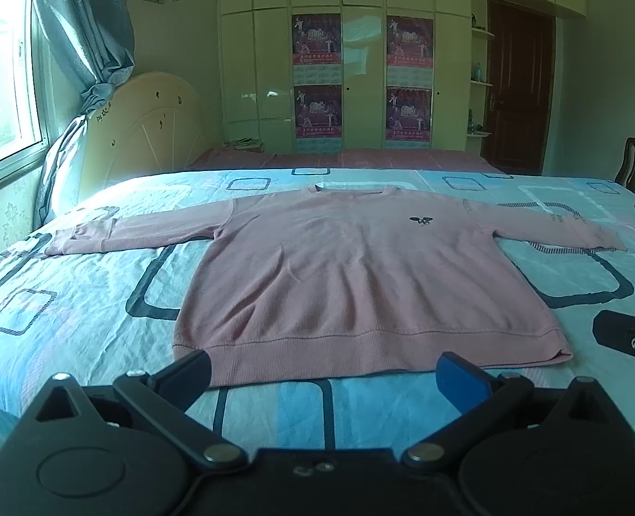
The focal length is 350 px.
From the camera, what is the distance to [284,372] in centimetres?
31.7

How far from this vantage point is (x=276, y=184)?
2.797 feet

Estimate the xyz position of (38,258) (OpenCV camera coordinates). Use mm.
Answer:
(-551, -6, 518)

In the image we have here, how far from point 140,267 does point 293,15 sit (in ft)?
8.582

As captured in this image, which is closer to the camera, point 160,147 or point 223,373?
point 223,373

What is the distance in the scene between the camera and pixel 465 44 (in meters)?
2.284

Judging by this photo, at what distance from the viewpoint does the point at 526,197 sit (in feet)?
2.541

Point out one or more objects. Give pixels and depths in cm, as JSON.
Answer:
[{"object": "sweater", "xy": [357, 277], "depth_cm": 45.8}]

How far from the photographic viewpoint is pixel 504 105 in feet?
9.525

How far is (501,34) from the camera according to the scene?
251.7cm

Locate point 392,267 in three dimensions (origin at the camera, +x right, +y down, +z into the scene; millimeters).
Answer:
(106, 13, 483)

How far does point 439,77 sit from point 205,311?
2.831 m

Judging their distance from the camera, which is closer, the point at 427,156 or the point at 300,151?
the point at 427,156

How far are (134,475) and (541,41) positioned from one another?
4085mm

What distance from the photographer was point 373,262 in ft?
1.635

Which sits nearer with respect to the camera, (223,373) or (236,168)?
(223,373)

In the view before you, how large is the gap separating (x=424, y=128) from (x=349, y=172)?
6.952 feet

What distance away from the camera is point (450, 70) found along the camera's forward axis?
242.3cm
